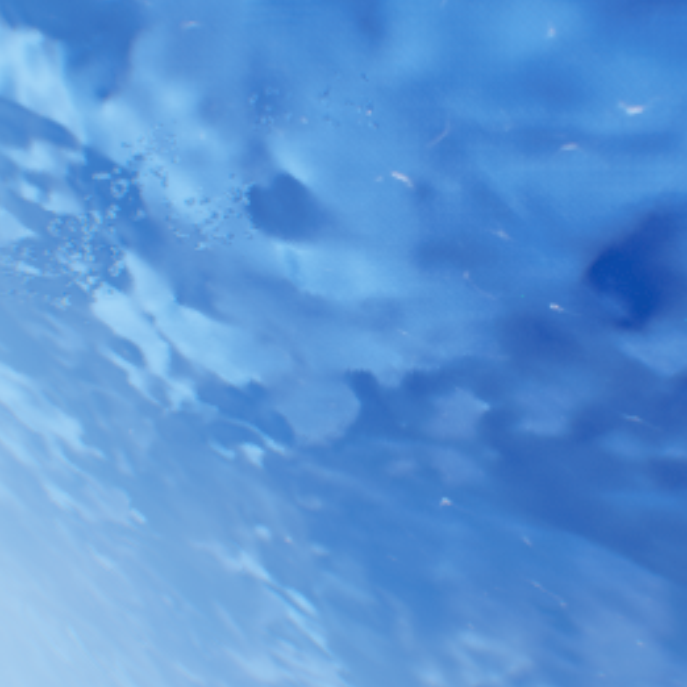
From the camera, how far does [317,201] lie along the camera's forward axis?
11305 millimetres

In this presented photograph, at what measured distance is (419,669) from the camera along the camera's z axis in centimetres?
1712

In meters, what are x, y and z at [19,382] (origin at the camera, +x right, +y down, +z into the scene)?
(-8.65, 0.94, 24.34)

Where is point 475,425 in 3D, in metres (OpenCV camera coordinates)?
(1.87, 1.09, 11.63)

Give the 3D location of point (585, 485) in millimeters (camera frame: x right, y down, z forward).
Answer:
(3167, 1800, 10755)

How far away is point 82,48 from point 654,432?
10082 millimetres

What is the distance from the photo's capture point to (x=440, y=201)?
9735 millimetres

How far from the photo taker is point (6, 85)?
15.5 meters

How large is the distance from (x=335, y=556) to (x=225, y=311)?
5.53 m

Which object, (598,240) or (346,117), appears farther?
(346,117)

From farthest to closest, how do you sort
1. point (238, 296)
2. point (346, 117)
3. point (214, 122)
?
point (238, 296) > point (214, 122) > point (346, 117)

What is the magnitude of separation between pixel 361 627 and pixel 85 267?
9.21 metres

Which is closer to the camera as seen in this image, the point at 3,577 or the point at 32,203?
the point at 32,203

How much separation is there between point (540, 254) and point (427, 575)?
7.59 meters

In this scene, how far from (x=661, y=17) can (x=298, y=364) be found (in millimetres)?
8518

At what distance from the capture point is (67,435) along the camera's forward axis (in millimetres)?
24072

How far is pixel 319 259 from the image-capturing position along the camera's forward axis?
39.3ft

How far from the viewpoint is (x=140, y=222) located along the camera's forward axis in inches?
586

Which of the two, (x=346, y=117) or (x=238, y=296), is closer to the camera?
(x=346, y=117)

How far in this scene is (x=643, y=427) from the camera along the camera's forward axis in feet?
31.2

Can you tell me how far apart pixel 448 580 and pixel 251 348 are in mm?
5145

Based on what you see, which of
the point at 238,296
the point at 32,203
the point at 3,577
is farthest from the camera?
the point at 3,577

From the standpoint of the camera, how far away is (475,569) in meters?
13.7
